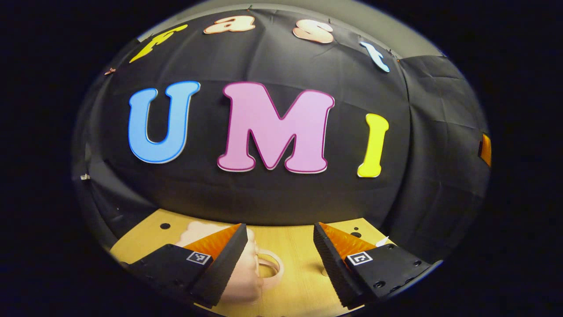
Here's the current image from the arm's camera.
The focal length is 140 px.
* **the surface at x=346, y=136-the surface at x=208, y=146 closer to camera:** The surface at x=208, y=146.
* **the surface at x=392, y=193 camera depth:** 63.0 cm.
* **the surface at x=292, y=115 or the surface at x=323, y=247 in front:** The surface at x=323, y=247.
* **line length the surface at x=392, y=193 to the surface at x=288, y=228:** 62.6 cm.
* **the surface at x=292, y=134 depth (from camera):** 43.0 cm.
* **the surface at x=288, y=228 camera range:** 54.6 cm.
